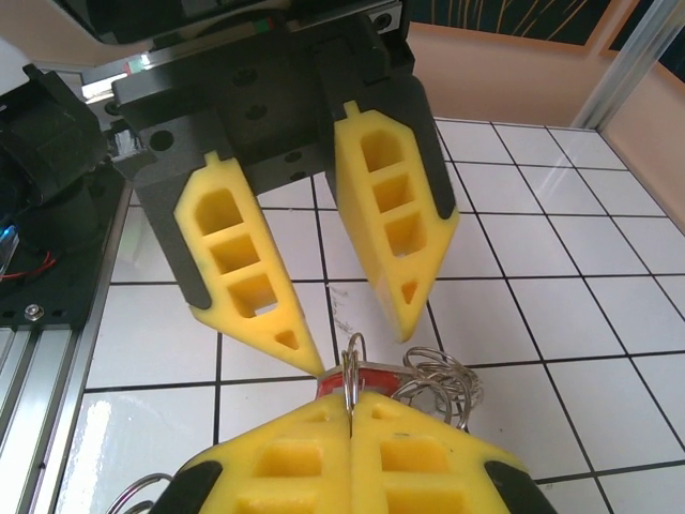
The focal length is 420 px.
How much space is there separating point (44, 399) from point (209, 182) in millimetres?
301

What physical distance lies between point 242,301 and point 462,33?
0.638m

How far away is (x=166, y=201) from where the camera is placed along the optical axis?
106mm

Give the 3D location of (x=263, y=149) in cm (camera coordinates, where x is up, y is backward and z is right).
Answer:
(3.8, -14.3, -2.6)

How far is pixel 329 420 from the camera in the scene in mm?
79

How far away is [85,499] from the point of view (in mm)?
276

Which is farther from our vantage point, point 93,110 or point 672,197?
point 672,197

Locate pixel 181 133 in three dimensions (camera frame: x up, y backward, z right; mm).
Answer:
(33, -109, -41)

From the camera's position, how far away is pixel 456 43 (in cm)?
62.3

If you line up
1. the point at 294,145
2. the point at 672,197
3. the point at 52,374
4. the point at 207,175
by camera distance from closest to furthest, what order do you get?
the point at 207,175 < the point at 294,145 < the point at 52,374 < the point at 672,197

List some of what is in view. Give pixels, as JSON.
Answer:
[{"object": "small wire ring", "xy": [353, 359]}]

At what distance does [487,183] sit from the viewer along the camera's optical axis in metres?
0.568

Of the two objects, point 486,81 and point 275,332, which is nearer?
point 275,332

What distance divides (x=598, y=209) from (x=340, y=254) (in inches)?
14.98

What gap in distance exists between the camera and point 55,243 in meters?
0.363

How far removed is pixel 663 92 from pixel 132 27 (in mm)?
805

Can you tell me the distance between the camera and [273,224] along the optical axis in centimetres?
45.7

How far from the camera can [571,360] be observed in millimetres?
410
